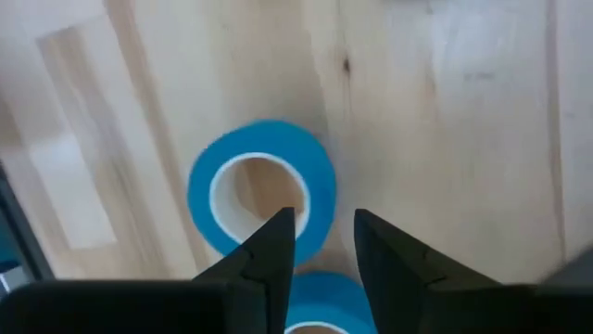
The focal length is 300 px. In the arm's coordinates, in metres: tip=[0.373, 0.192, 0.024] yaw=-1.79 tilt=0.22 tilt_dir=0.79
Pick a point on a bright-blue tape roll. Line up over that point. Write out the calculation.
Bright-blue tape roll: pixel (274, 140)
Where the gripper would land: (329, 211)
Error right in the picture ≈ -0.022 m
Error up in the picture ≈ 0.027 m
Picture right, in the arm's axes = (cos(yaw), sin(yaw)) = (cos(-1.79), sin(-1.79)) = (-0.217, -0.976)
Picture up, in the arm's axes = (-sin(yaw), cos(yaw)) = (0.976, -0.217)
Move = error right × picture right + error up × picture up = -0.022 × (-0.217, -0.976) + 0.027 × (0.976, -0.217) = (0.031, 0.016) m
New position = tip + move = (0.373, 0.192) + (0.031, 0.016) = (0.404, 0.208) m
Length of the move = √(0.031² + 0.016²) = 0.035 m
Already lined up (within 0.02 m)? 0.035 ≥ 0.02, so no
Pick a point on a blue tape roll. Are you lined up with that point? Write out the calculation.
Blue tape roll: pixel (328, 304)
Where the gripper would land: (329, 211)
Error right in the picture ≈ 0.000 m
Error up in the picture ≈ -0.043 m
Picture right, in the arm's axes = (cos(yaw), sin(yaw)) = (cos(-1.79), sin(-1.79)) = (-0.217, -0.976)
Picture up, in the arm's axes = (-sin(yaw), cos(yaw)) = (0.976, -0.217)
Move = error right × picture right + error up × picture up = 0.000 × (-0.217, -0.976) + (-0.043) × (0.976, -0.217) = (-0.042, 0.009) m
New position = tip + move = (0.373, 0.192) + (-0.042, 0.009) = (0.331, 0.201) m
Length of the move = √((-0.042)² + 0.009²) = 0.043 m
Lined up (within 0.02 m)? 0.043 ≥ 0.02, so no
